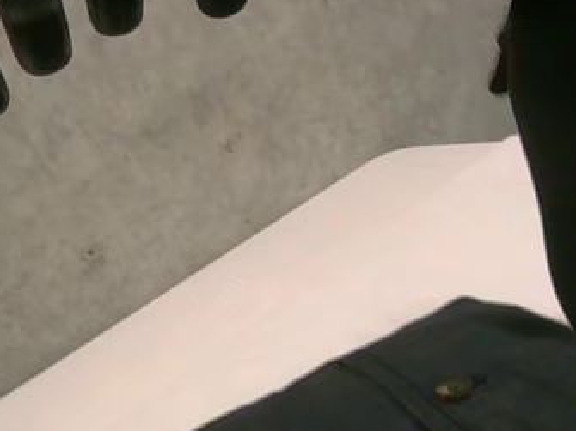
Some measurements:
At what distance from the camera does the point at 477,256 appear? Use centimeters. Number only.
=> 53.6
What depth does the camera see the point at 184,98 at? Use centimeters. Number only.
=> 72.4
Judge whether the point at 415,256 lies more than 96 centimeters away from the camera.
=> no
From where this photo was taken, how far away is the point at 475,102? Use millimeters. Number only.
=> 1058
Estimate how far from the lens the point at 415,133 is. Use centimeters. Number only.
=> 97.1
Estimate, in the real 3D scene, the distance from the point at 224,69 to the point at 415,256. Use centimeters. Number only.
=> 32.0
